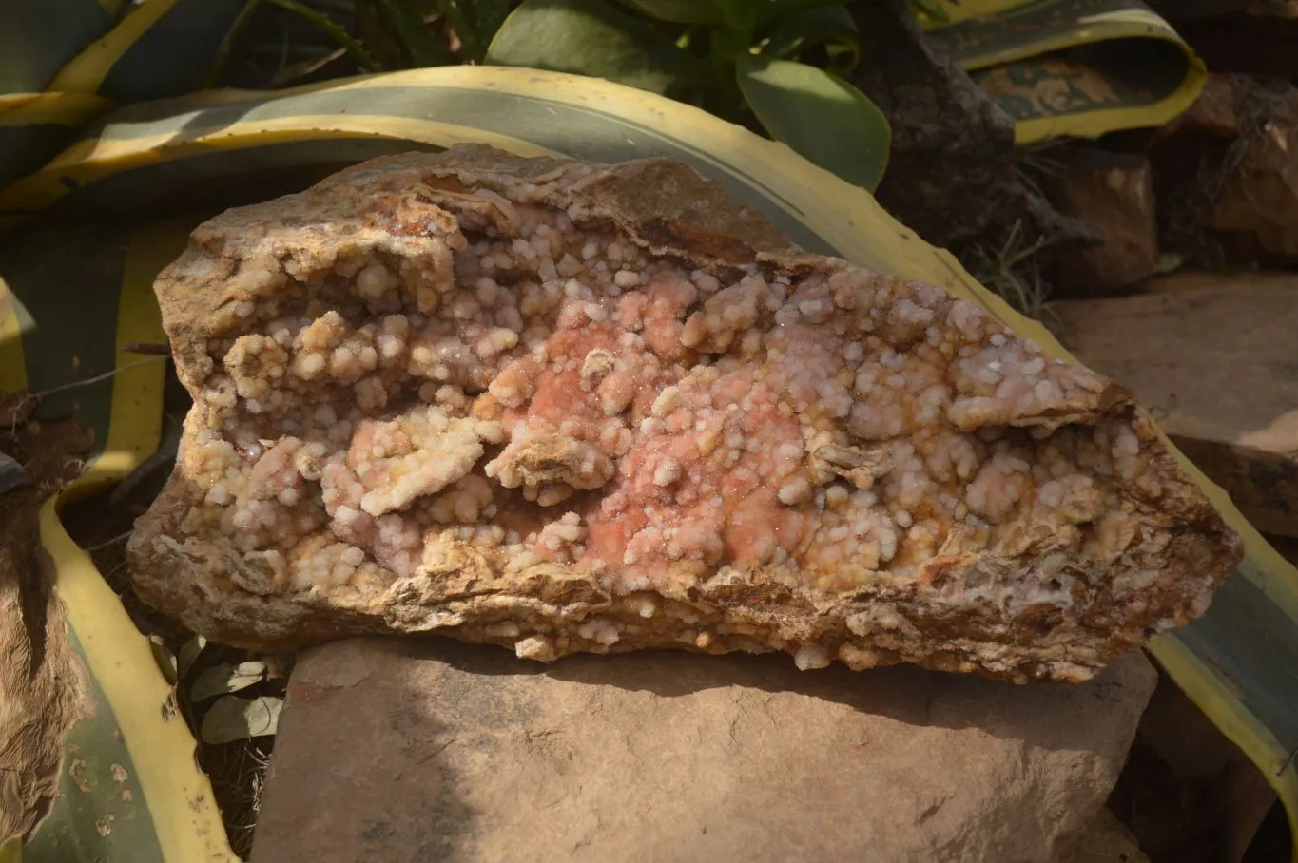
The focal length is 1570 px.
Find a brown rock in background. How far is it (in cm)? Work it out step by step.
Location: (1112, 217)
Opposite edges: (1106, 291), (1110, 152)
Size in pixels = √((1110 - 1106)² + (291 - 152)²) = 139 px
Real size ≈ 4.5 cm
Depth = focal length · real size / size in pixels = 1570 · 4.5 / 139 = 50.8 cm
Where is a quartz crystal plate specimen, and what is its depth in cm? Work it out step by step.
Location: (643, 441)
Opposite edges: (184, 372), (1234, 535)
Size in pixels = √((1234 - 184)² + (535 - 372)²) = 1063 px
Real size ≈ 21.9 cm
Depth = focal length · real size / size in pixels = 1570 · 21.9 / 1063 = 32.3 cm
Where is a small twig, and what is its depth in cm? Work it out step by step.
Location: (98, 376)
Opposite edges: (35, 396), (166, 357)
Size in pixels = √((166 - 35)² + (396 - 357)²) = 137 px
Real size ≈ 3.4 cm
Depth = focal length · real size / size in pixels = 1570 · 3.4 / 137 = 39.0 cm
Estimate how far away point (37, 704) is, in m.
0.347
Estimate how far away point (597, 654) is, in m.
0.332
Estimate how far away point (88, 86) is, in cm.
40.7
